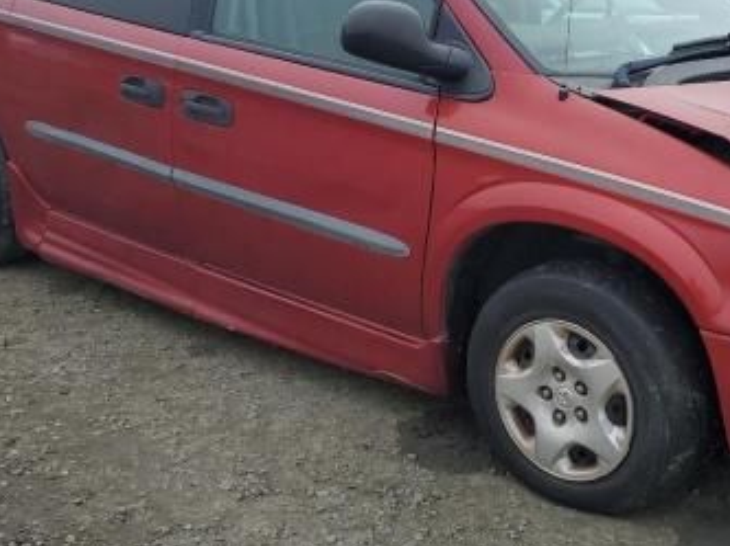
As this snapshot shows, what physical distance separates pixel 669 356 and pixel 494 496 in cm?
68

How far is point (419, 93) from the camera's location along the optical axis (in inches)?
124

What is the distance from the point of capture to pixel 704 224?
2.62 m

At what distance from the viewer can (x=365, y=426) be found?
3.51 metres

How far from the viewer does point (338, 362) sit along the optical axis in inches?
140

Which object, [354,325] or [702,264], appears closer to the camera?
[702,264]

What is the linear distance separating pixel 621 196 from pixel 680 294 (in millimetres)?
289

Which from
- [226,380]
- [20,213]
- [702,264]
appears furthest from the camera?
[20,213]

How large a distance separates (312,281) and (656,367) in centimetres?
121

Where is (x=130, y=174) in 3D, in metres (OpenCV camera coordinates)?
(-0.81, -0.35, 3.99)

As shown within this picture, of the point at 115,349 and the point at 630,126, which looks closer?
the point at 630,126

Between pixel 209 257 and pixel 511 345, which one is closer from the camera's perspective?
pixel 511 345

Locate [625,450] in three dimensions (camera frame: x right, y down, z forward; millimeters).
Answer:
(670, 457, 2844)

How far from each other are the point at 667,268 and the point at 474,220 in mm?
584

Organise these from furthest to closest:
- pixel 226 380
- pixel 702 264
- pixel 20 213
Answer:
pixel 20 213 > pixel 226 380 > pixel 702 264

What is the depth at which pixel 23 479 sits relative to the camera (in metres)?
3.23

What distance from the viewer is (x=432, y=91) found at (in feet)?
10.2

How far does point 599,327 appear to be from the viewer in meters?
2.81

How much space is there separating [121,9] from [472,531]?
2196mm

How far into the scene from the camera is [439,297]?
320 centimetres

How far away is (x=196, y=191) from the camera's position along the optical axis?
376 centimetres

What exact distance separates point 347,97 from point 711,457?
4.76 feet

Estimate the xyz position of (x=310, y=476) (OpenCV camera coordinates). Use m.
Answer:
(-0.15, 0.57, 3.23)
